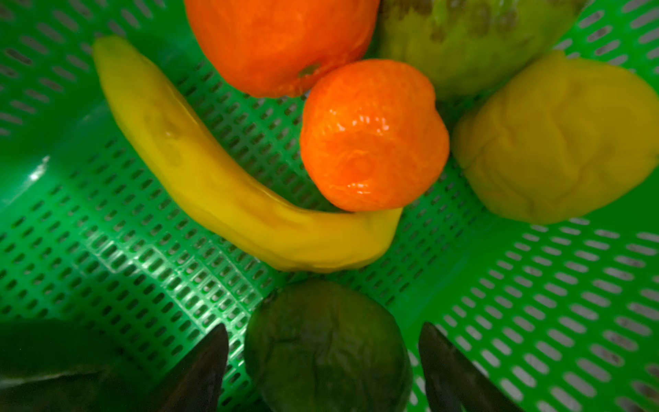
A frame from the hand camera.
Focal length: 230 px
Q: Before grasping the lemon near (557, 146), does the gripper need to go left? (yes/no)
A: No.
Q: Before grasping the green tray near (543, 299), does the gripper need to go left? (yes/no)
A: No.
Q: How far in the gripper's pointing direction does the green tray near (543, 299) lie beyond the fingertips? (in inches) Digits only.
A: 0.6
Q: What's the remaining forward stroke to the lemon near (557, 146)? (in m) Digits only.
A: 0.022
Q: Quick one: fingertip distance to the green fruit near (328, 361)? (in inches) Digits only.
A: 0.4
